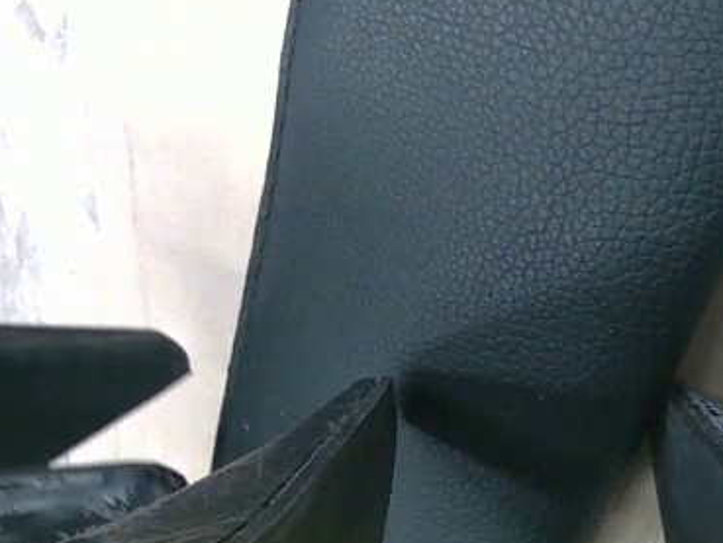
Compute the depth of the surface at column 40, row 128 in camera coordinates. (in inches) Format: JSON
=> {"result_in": 16.9}
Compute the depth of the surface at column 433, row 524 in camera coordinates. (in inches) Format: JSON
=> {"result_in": 6.5}
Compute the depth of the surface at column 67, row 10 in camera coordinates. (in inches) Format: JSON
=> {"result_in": 14.5}
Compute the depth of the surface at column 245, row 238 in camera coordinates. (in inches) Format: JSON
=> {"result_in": 10.7}
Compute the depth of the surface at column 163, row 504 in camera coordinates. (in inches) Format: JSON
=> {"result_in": 3.7}
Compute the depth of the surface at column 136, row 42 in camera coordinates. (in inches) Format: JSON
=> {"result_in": 12.4}
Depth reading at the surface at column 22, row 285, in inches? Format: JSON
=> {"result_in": 19.9}
